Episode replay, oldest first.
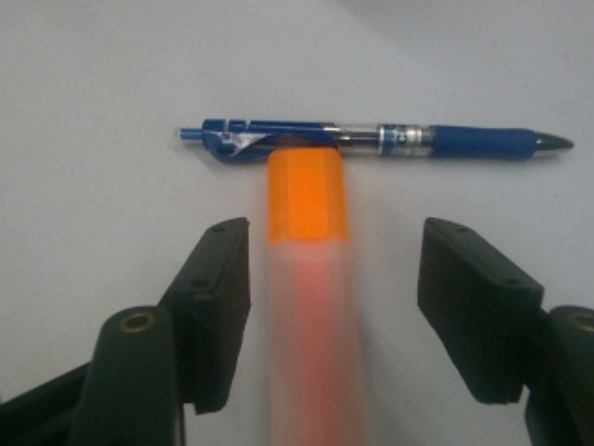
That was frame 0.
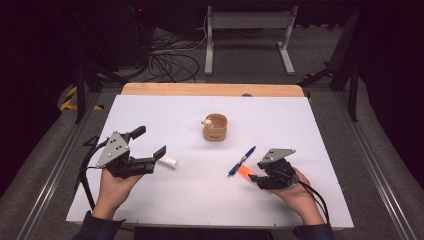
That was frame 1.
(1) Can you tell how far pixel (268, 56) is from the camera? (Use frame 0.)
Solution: around 6.9 inches
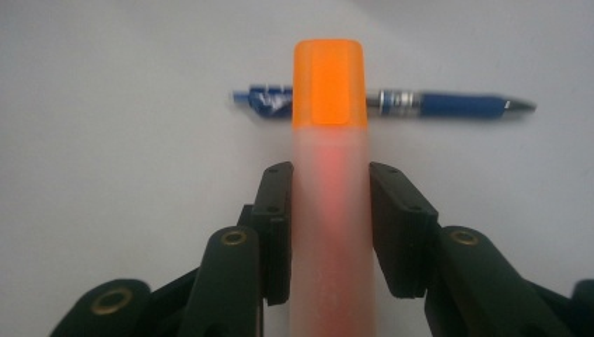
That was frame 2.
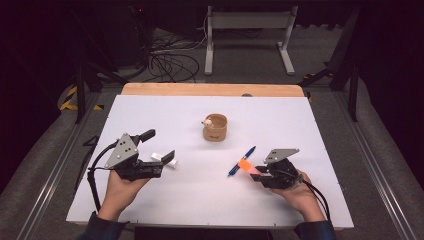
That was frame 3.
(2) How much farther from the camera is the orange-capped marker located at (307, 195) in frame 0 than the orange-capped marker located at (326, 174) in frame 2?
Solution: 1.7 inches
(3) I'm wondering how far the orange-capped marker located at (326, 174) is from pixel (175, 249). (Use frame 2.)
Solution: around 3.4 inches
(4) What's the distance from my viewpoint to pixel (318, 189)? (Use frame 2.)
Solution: around 3.5 inches
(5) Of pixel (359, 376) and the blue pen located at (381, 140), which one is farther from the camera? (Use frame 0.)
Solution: the blue pen located at (381, 140)
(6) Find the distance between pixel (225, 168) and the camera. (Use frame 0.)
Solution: around 6.0 inches
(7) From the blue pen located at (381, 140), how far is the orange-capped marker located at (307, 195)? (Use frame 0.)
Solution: around 1.6 inches
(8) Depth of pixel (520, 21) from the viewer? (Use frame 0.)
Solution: around 7.4 inches
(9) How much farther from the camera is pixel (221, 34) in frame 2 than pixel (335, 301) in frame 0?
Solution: 3.1 inches
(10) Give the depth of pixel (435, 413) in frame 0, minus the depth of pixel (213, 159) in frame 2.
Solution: -1.5 inches
